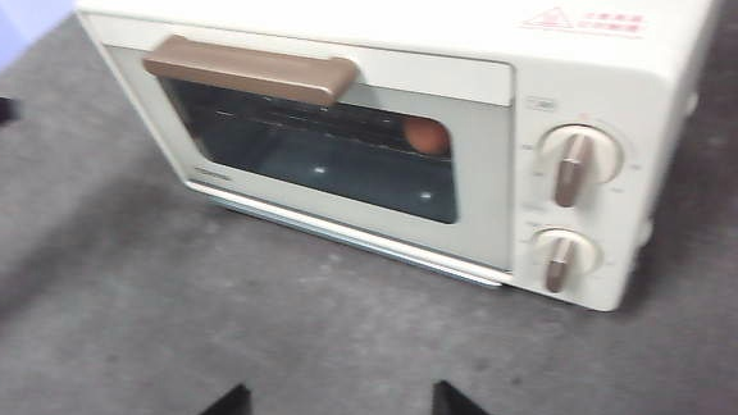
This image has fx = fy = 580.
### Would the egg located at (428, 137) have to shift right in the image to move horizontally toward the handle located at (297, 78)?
no

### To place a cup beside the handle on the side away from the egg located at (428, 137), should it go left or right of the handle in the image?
left

